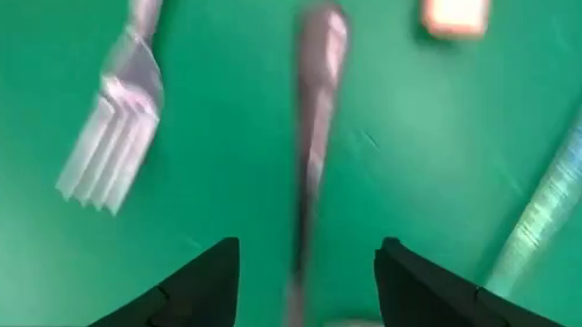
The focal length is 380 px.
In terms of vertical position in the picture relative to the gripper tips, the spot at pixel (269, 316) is further down.
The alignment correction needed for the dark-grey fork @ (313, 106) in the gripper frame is 6 millimetres right and 34 millimetres up.
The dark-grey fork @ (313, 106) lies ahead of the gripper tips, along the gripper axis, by 51 millimetres.
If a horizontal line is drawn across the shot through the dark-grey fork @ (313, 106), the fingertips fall below it.
